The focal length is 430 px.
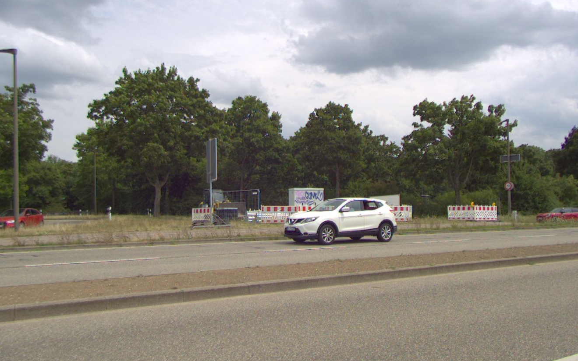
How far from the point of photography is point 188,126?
130 ft

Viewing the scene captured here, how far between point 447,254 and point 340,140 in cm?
3523

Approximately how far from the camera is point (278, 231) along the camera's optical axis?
56.9 feet

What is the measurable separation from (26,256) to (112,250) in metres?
2.06

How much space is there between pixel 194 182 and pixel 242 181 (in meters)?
8.96

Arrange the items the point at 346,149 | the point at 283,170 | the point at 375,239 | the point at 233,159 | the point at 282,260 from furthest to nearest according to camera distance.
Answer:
the point at 233,159 > the point at 283,170 > the point at 346,149 > the point at 375,239 > the point at 282,260

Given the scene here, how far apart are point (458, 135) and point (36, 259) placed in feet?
135

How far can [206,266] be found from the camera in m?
8.52

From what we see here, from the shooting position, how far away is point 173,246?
1237cm

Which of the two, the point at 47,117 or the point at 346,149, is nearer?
the point at 47,117

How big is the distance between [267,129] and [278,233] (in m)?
32.2

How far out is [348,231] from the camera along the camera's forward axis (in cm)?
1504

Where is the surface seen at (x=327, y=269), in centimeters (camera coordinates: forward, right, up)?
(751, 65, -148)

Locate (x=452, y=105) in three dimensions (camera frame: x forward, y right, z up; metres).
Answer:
(43.44, 15.75, 6.97)

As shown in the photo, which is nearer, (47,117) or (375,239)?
(375,239)

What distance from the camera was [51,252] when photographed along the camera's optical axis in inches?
422

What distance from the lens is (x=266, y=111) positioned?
2130 inches

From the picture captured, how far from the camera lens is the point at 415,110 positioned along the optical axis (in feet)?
146

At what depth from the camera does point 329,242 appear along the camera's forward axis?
13633 mm

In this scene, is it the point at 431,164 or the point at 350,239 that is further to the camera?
the point at 431,164

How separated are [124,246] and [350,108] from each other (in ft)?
124

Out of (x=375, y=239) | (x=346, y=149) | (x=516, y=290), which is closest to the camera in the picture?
(x=516, y=290)

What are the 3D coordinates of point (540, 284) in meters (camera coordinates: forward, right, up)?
(7.48, 4.16, -1.65)
